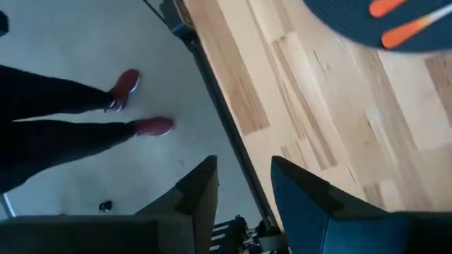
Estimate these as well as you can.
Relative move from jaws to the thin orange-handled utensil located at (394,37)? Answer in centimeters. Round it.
Right: 22 cm, up: 6 cm, forward: 24 cm.

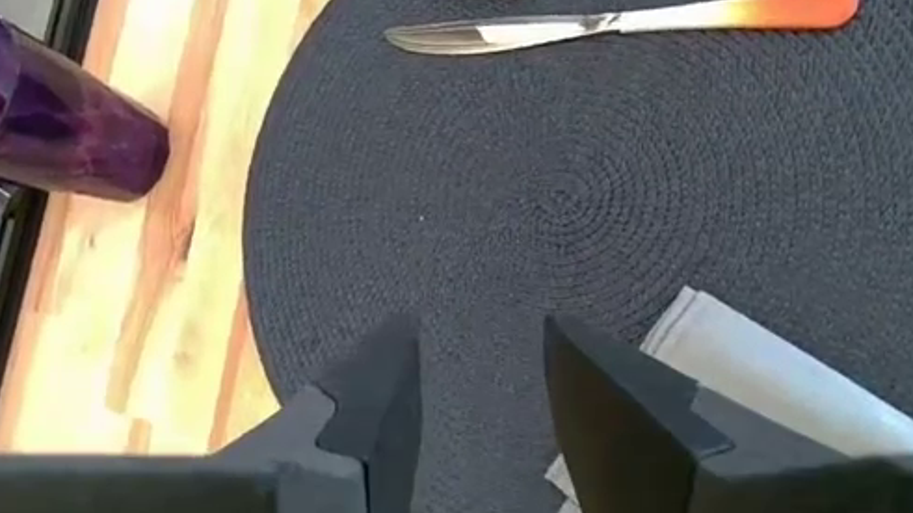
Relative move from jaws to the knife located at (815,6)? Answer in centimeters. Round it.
Right: 16 cm, up: 6 cm, forward: 20 cm.

